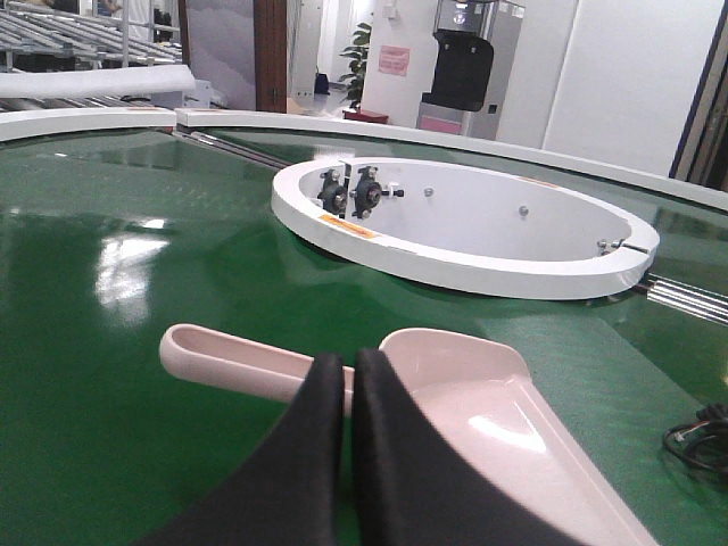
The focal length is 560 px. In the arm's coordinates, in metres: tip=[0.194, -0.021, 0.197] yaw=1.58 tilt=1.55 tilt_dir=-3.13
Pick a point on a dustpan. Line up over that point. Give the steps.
Dustpan: pixel (478, 393)
Spot straight below the gripper: (350, 388)
Error right in the picture ~ 0.126 m
Error up in the picture ~ 0.263 m
Picture right, in the arm's axes = (cos(yaw), sin(yaw)) = (cos(1.58), sin(1.58)) = (-0.009, 1.000)
Picture up, in the arm's axes = (-sin(yaw), cos(yaw)) = (-1.000, -0.009)
Move = error right * picture right + error up * picture up = 0.126 * (-0.009, 1.000) + 0.263 * (-1.000, -0.009) = (-0.264, 0.124) m
Goal = tip + move = (0.194, -0.021) + (-0.264, 0.124) = (-0.070, 0.103) m
Length of the move = sqrt((-0.264)**2 + 0.124**2) = 0.292 m
Lined up before the move (within 0.02 m)? 0.292 >= 0.02, so no
